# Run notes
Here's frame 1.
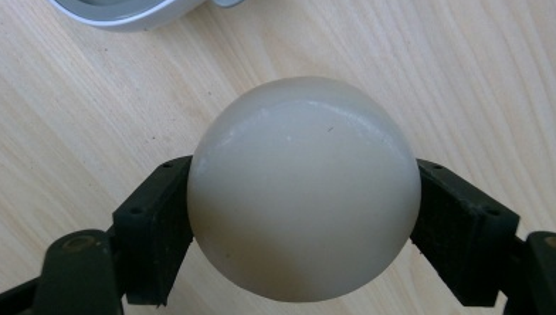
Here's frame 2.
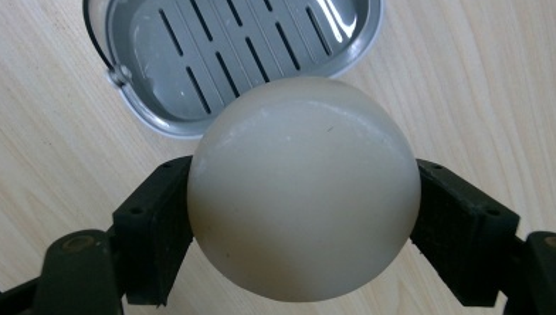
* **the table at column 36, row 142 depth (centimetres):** 18.9
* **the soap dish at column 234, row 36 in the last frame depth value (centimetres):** 17.4
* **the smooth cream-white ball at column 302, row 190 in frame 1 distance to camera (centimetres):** 7.7
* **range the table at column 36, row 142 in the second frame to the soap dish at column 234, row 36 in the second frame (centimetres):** 14.2
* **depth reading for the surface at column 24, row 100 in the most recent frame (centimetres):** 18.2
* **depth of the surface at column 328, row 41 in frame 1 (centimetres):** 17.6
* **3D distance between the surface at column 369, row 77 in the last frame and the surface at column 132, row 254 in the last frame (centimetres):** 17.5
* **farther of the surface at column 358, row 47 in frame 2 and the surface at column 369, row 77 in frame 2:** surface at column 369, row 77 in frame 2
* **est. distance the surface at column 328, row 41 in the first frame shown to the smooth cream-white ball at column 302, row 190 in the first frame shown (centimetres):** 12.6
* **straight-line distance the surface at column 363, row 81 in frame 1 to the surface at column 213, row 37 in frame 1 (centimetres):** 9.0
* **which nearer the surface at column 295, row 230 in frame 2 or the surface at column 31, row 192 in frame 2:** surface at column 295, row 230 in frame 2
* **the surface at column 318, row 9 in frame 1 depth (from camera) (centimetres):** 17.1
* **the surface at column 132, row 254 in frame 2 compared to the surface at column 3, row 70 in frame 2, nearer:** surface at column 132, row 254 in frame 2
